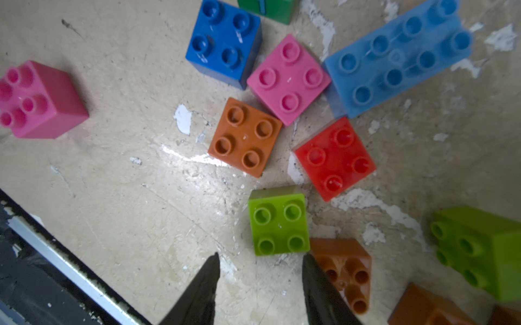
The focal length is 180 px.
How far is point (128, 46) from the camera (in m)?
0.117
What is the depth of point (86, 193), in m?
0.129
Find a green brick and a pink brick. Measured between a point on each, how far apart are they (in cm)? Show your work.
Green brick: at (275, 205), depth ≈ 10.0 cm
Pink brick: at (290, 79), depth ≈ 9.3 cm
Difference across the image ≈ 6.2 cm
Depth difference = 10.0 - 9.3 = 0.7 cm
Distance = √(difference across the image² + depth difference²) = √(6.2² + 0.7²) = 6.2 cm
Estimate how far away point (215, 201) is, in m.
0.124
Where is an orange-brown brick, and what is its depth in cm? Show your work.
Pixel: (247, 133)
Edge pixels: (232, 165), (257, 109)
Size in the image = √((257 - 232)² + (165 - 109)²) = 61 px
True size ≈ 3.1 cm
Distance from the camera = focal length · true size / size in the image = 180 · 3.1 / 61 = 9.1 cm
